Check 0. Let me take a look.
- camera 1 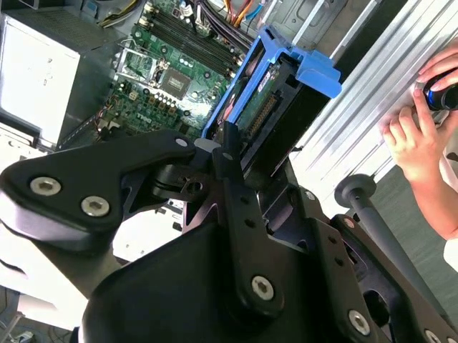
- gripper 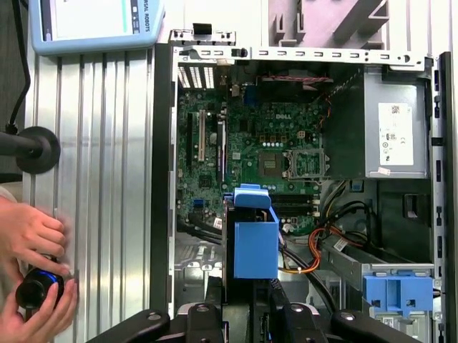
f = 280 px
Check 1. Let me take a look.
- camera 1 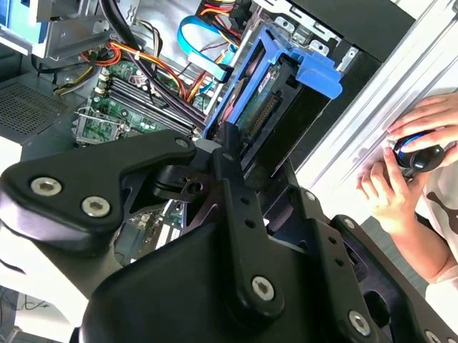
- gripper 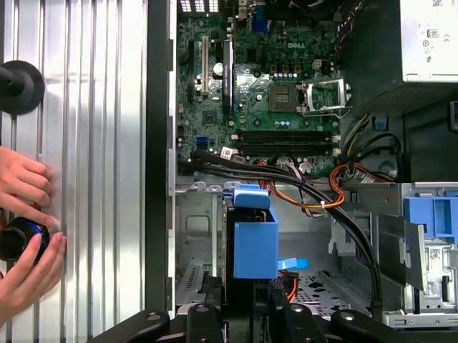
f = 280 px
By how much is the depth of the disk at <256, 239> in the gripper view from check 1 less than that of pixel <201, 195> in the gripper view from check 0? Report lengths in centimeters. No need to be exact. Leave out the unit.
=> 36
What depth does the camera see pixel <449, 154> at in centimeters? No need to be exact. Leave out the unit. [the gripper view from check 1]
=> 34
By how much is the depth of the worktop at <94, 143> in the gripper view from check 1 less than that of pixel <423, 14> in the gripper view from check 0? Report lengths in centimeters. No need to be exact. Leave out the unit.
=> 9
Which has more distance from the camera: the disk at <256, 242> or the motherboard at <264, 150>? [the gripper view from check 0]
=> motherboard
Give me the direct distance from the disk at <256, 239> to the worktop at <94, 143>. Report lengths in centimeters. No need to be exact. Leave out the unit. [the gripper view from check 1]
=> 39
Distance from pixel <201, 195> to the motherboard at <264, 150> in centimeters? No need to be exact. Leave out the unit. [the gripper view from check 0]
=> 13
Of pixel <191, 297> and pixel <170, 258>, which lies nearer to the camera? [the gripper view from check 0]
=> pixel <170, 258>
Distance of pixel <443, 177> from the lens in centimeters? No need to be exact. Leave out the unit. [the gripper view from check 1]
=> 35
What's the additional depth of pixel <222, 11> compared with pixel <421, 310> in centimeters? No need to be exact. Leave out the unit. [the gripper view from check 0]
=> 18
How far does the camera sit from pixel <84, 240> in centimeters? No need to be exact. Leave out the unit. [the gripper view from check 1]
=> 43
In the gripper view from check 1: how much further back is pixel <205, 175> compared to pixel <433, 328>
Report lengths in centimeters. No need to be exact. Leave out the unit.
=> 14
